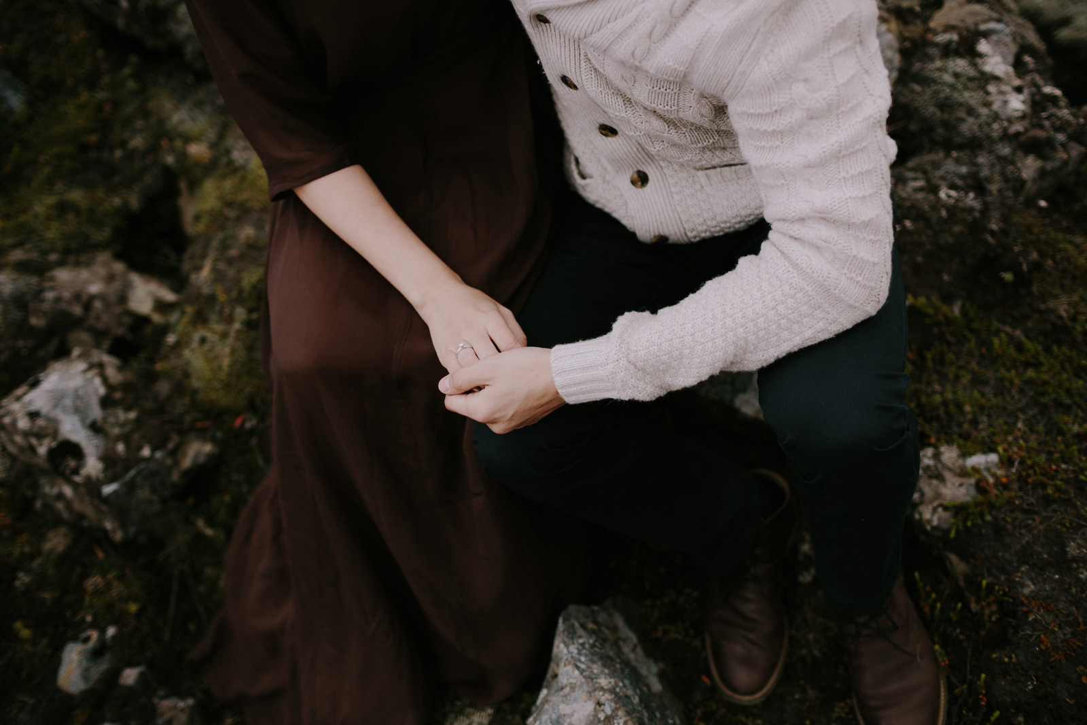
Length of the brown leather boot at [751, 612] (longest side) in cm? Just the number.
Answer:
30.6
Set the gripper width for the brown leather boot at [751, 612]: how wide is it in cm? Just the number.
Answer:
10.7
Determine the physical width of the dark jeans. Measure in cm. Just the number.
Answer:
48.8
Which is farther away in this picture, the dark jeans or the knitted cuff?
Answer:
dark jeans
